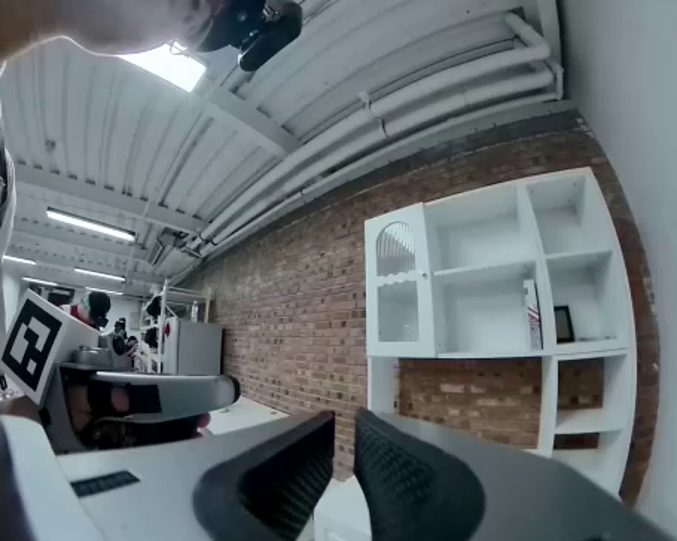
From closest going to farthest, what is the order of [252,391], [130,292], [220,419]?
[220,419]
[252,391]
[130,292]

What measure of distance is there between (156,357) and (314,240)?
243.2 centimetres

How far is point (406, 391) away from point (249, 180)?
241.8cm

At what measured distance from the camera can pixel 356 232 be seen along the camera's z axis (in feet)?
5.161

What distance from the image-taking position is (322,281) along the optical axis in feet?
5.416

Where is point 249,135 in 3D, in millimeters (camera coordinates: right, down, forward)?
(-654, -1012, 1524)

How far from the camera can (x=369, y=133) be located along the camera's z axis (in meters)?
1.310

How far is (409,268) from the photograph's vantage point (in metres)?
0.906

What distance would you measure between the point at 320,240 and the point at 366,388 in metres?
1.143

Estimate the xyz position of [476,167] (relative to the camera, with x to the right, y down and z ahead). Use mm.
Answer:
(787, -615, 1149)

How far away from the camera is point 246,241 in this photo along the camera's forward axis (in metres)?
2.658

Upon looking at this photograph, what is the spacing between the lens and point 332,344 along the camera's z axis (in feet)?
4.721

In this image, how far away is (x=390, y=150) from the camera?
140.1 centimetres

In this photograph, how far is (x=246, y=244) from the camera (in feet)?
8.659

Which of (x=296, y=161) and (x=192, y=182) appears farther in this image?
(x=192, y=182)

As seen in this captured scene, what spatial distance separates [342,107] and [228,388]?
6.212 ft

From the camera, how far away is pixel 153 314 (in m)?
2.550

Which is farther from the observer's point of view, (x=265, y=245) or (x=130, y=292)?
(x=130, y=292)

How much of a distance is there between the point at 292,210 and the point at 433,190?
135.8 cm

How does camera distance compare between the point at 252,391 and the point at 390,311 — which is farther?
the point at 252,391

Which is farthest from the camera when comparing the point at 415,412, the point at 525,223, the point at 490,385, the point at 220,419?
the point at 220,419

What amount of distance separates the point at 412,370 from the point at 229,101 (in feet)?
6.807

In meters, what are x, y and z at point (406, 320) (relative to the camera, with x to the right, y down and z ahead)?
(0.272, 0.194, 0.854)
